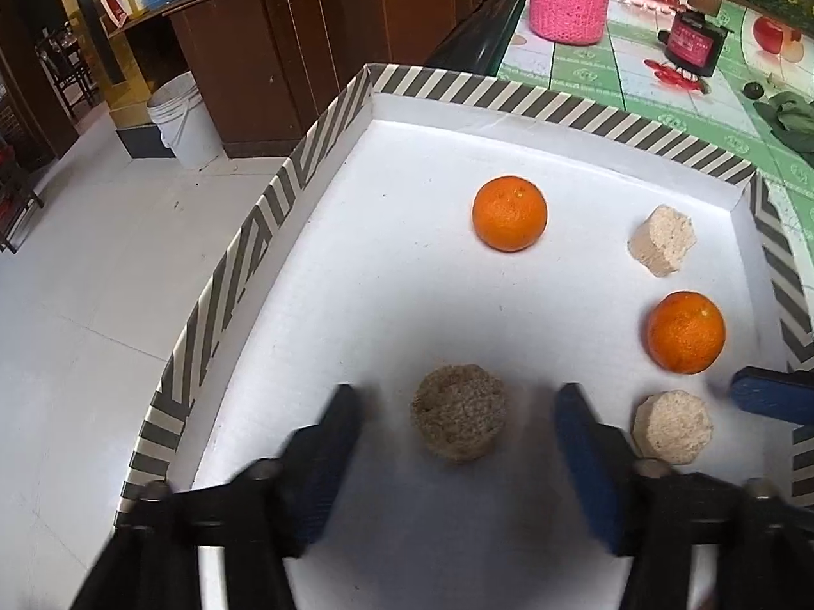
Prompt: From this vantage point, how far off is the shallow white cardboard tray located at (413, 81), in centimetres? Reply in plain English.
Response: The distance between the lens and the shallow white cardboard tray located at (413, 81) is 18.1 cm.

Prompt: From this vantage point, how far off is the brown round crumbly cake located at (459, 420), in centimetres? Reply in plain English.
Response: The distance between the lens and the brown round crumbly cake located at (459, 420) is 10.9 cm.

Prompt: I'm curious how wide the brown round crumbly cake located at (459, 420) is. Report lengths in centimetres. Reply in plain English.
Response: The width of the brown round crumbly cake located at (459, 420) is 2.8 cm.

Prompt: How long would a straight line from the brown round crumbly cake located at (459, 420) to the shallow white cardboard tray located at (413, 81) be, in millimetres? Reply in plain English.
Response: The estimated distance from the shallow white cardboard tray located at (413, 81) to the brown round crumbly cake located at (459, 420) is 163 mm.

